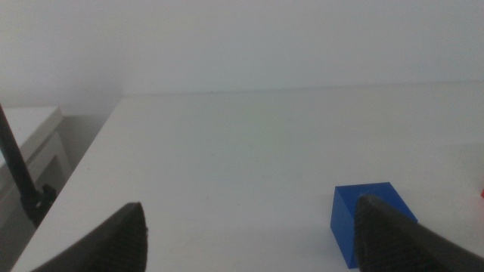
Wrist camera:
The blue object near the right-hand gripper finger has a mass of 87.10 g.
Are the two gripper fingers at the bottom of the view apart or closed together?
Apart
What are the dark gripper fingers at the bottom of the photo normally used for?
Grasping and holding objects
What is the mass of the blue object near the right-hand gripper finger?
87.10 g
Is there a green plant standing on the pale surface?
No, there is no plant on the surface.
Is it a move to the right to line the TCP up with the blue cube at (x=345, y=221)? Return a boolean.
true
